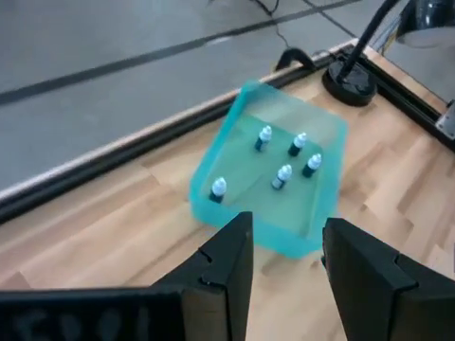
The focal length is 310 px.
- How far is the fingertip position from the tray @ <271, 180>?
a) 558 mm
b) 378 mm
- b
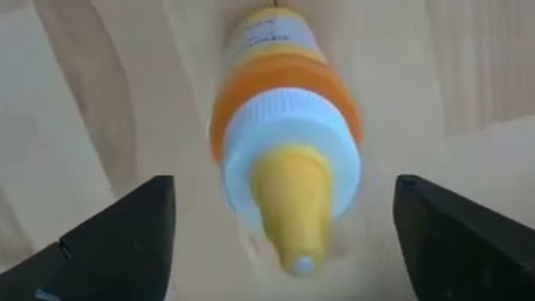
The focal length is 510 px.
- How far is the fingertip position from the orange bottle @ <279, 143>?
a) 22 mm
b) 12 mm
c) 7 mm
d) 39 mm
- a
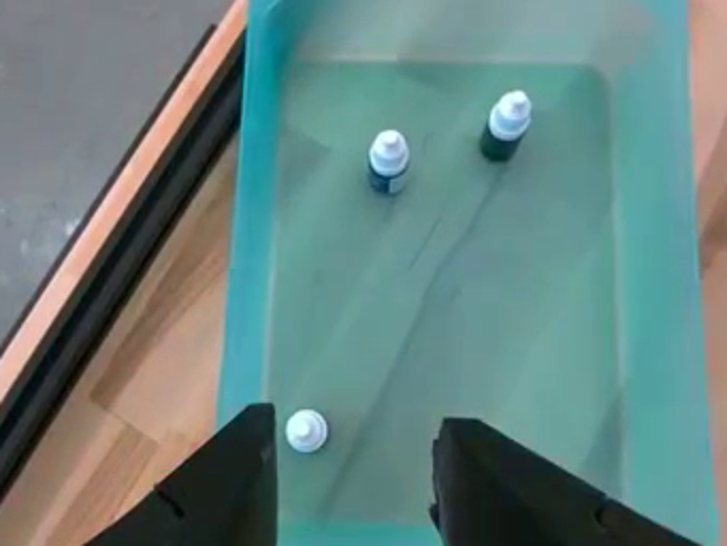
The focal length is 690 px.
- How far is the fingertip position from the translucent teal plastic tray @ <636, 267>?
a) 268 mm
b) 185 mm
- a
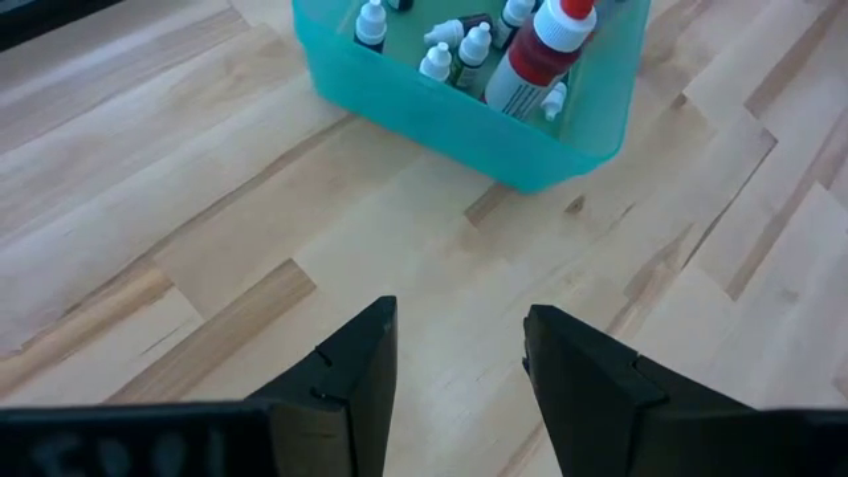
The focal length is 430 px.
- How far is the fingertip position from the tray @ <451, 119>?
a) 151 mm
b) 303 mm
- a
